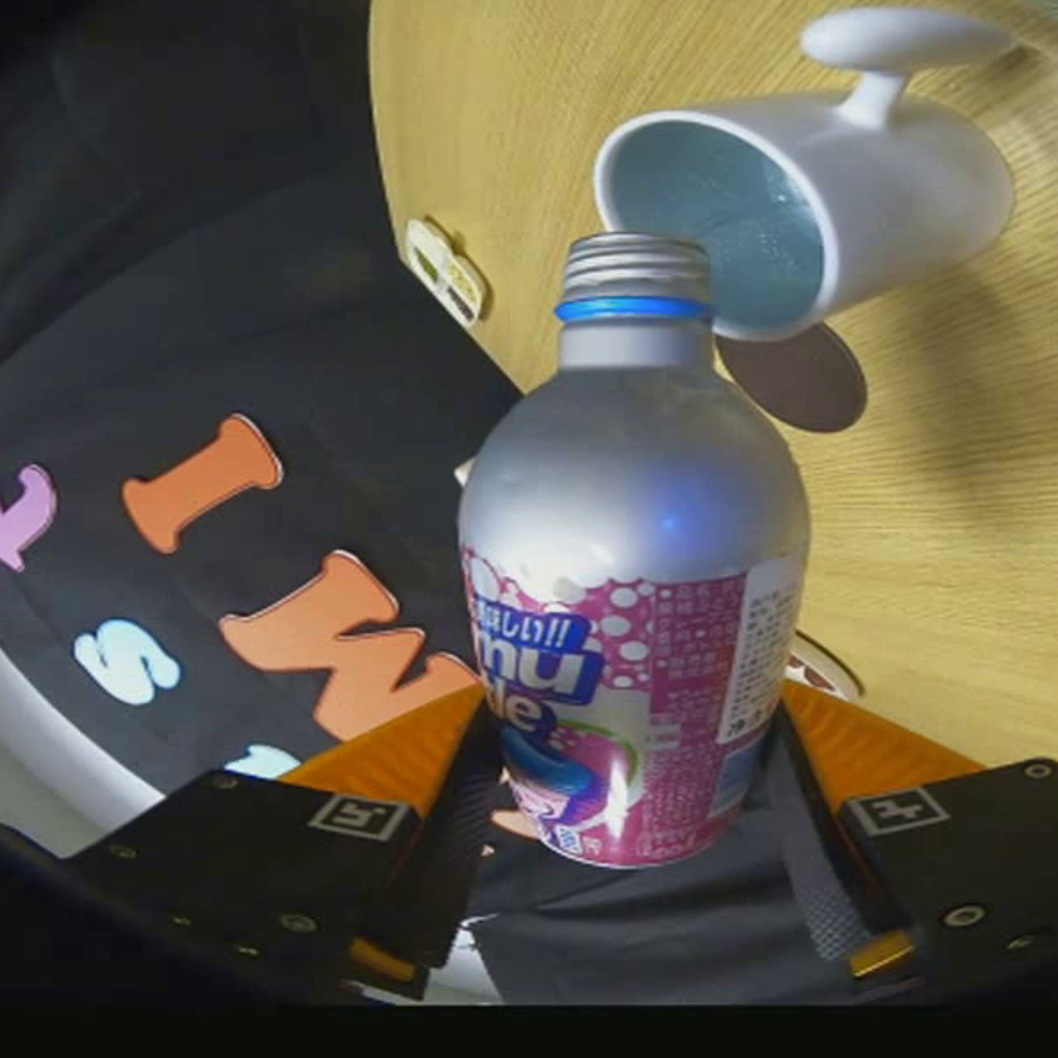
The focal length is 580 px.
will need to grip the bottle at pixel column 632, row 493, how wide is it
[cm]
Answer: around 6.2 cm
